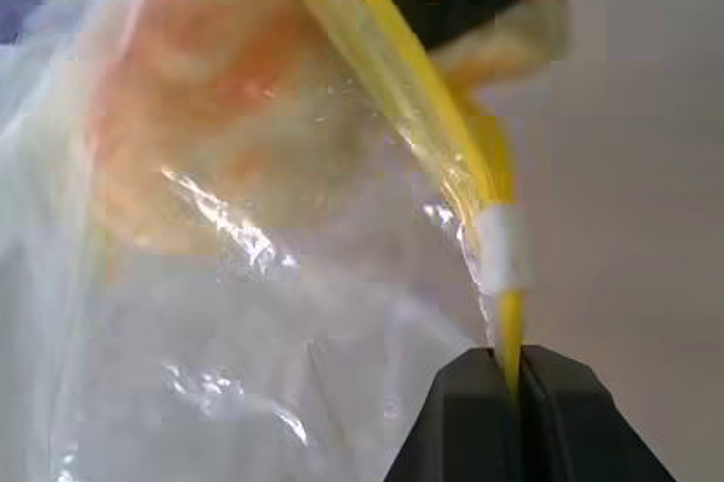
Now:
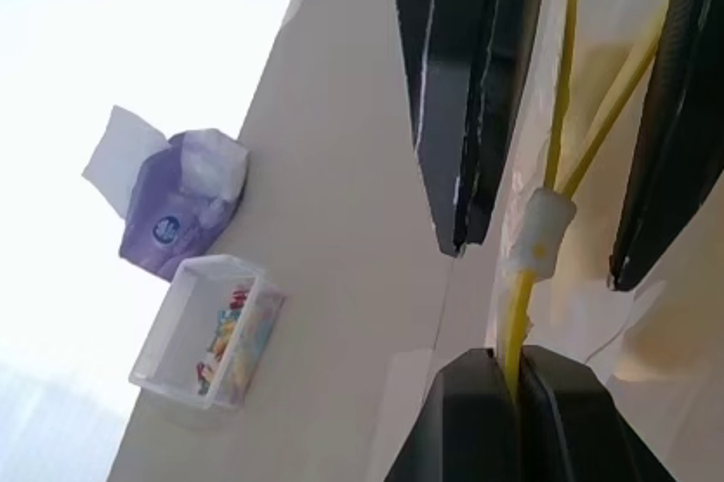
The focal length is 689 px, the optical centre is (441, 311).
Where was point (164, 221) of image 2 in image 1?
out of view
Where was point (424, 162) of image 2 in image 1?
moved
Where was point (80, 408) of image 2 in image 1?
out of view
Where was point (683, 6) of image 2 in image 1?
on the gripper
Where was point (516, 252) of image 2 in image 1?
moved
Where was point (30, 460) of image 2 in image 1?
out of view
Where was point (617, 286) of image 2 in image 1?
moved
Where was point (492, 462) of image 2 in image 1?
on the gripper
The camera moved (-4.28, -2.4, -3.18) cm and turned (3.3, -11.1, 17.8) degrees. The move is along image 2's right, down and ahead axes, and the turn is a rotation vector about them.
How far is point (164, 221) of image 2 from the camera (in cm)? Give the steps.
In image 1: out of view, so can't triangulate
Depth ≈ 62.9 cm
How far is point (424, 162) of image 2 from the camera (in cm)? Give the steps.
In image 1: it moved, so can't triangulate
Depth ≈ 9.1 cm
